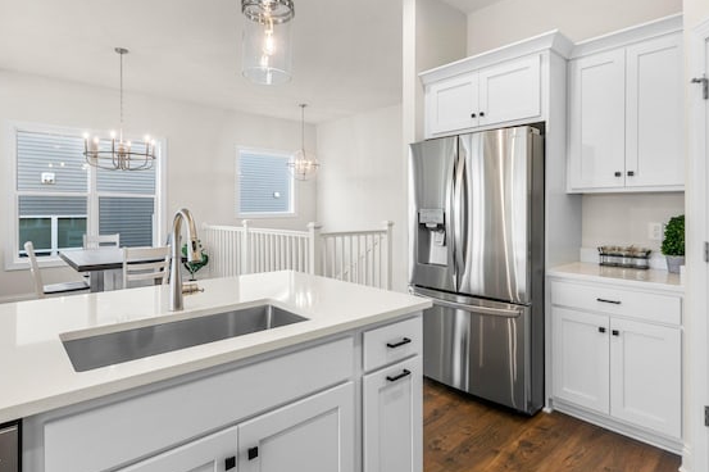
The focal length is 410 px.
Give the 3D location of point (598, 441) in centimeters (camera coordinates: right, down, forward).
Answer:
(134, 113, 228)

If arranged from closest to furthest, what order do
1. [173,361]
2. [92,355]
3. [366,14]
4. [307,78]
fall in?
[173,361]
[92,355]
[366,14]
[307,78]

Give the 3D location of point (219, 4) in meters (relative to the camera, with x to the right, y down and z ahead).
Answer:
(-1.10, -1.89, 3.32)

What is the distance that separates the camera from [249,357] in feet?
3.71

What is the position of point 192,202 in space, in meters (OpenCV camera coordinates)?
(-2.45, -0.52, 6.25)

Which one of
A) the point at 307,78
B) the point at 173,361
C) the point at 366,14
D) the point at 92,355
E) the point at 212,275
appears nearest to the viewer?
the point at 173,361

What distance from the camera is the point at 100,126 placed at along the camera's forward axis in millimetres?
5434

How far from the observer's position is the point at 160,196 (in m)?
5.99

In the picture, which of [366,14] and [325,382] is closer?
[325,382]

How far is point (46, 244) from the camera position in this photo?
5.15 meters

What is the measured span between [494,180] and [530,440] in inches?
59.2

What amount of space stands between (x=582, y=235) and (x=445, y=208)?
1.02 meters

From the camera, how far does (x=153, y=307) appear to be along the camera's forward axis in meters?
1.52

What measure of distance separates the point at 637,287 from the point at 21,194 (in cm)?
620

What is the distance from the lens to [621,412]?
7.57 feet

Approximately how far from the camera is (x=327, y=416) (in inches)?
51.7

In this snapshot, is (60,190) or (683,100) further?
(60,190)

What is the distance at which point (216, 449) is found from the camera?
3.47 ft

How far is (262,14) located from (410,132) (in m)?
1.62

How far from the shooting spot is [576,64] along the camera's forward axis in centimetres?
266

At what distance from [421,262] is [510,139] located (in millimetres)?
1050

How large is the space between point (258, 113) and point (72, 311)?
6.00 meters

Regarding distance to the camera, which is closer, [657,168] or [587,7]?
[657,168]
